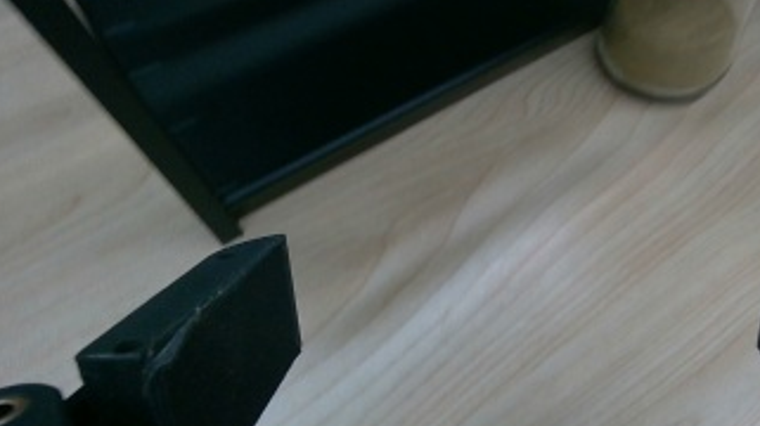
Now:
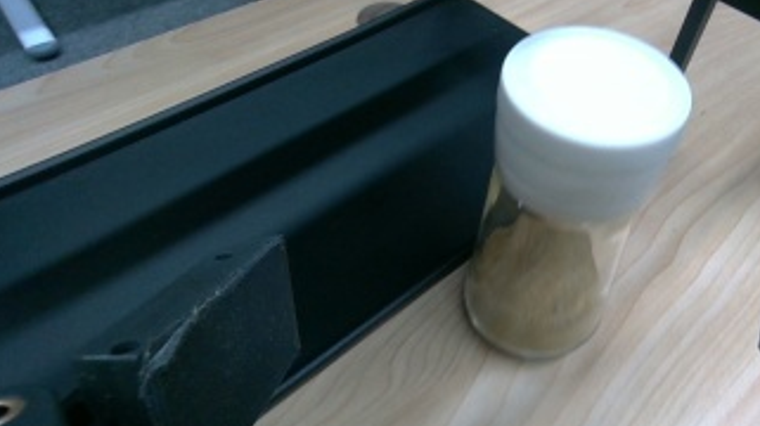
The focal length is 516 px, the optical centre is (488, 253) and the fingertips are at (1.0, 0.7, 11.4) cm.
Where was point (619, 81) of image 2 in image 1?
out of view
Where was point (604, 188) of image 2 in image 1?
out of view
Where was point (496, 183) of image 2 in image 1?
out of view
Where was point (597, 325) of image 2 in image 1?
[726, 73]
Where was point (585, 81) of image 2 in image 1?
out of view
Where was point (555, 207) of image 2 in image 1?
out of view
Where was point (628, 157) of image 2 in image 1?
out of view
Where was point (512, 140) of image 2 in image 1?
out of view
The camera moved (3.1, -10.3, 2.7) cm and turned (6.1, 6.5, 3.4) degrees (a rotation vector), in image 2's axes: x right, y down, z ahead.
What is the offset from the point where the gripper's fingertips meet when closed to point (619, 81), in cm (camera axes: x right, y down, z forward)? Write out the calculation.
Same point in image 1: out of view, so can't triangulate
Depth ≈ 16.3 cm
Right of the camera = (x − centre x) × depth ÷ focal length = (619 − 488) × 16.3 ÷ 516 = 4.1 cm
Down from the camera = (y − centre y) × depth ÷ focal length = (81 − 253) × 16.3 ÷ 516 = -5.4 cm
From the fingertips = (right, down, depth) − fingertips = (4.1, -5.4, 16.3) − (1.0, 0.7, 11.4) = (3.1, -6.1, 4.9) cm
Would closing now pinch that exact spot? no
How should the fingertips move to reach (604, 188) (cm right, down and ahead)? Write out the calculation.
Same point in image 1: out of view, so can't triangulate
Depth ≈ 16.2 cm
Right of the camera = (x − centre x) × depth ÷ focal length = (604 − 488) × 16.2 ÷ 516 = 3.6 cm
Down from the camera = (y − centre y) × depth ÷ focal length = (188 − 253) × 16.2 ÷ 516 = -2.0 cm
From the fingertips = (right, down, depth) − fingertips = (3.6, -2.0, 16.2) − (1.0, 0.7, 11.4) = (2.6, -2.7, 4.8) cm
Would closing now pinch that exact spot? no
